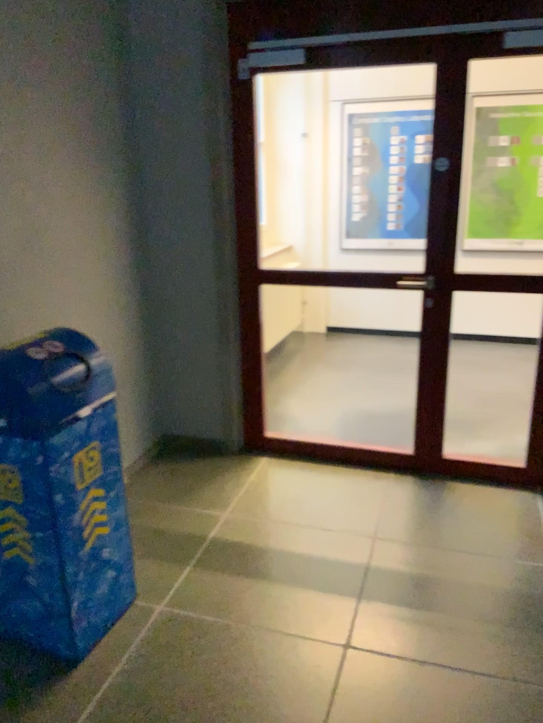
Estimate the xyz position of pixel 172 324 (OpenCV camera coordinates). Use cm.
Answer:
(-56, -17, 351)

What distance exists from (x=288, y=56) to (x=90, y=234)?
1268 millimetres

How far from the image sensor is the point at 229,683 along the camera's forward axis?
6.53ft

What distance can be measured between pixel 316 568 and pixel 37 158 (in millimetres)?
2034

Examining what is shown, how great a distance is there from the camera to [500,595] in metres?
2.36

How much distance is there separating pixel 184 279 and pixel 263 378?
151 centimetres

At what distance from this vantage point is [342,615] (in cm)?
228

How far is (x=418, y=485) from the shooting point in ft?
10.4

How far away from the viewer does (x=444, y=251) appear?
2969 millimetres

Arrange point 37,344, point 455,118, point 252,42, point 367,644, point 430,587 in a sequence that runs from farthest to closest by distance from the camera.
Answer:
point 252,42
point 455,118
point 430,587
point 367,644
point 37,344

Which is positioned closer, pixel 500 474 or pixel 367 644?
pixel 367 644

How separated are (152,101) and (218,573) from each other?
7.62 ft

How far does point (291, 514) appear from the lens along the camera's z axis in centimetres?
296

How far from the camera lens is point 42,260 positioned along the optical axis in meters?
2.54

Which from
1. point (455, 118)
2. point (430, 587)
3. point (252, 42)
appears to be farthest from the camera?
point (252, 42)

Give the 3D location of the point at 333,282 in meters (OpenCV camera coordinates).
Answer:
(0.34, -0.39, 3.31)

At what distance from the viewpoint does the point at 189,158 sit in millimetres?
3211

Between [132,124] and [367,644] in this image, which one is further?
[132,124]

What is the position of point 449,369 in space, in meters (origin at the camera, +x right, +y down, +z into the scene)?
(1.41, 0.13, 4.79)

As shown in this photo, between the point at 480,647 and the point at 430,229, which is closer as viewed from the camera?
the point at 480,647

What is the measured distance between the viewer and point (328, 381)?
4855 mm

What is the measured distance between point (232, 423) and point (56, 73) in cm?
200

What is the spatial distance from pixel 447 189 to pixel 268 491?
68.6 inches
